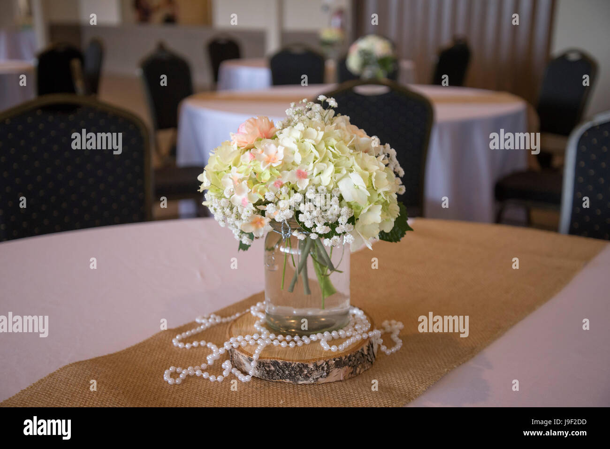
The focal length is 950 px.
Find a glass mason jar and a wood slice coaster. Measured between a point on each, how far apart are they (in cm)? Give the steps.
Glass mason jar: at (305, 284), depth ~ 117.9 cm
Wood slice coaster: at (301, 358), depth ~ 115.3 cm
Difference across the image ~ 8.9 cm
Depth difference = 117.9 - 115.3 = 2.6 cm
Distance = sqrt(difference across the image**2 + depth difference**2) = sqrt(8.9**2 + 2.6**2) = 9.3 cm
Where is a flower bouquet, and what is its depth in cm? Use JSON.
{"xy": [306, 207], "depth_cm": 109.9}
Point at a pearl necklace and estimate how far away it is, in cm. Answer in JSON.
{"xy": [267, 339], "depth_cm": 119.4}
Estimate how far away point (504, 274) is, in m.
1.535
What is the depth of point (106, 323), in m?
1.334
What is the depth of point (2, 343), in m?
1.272
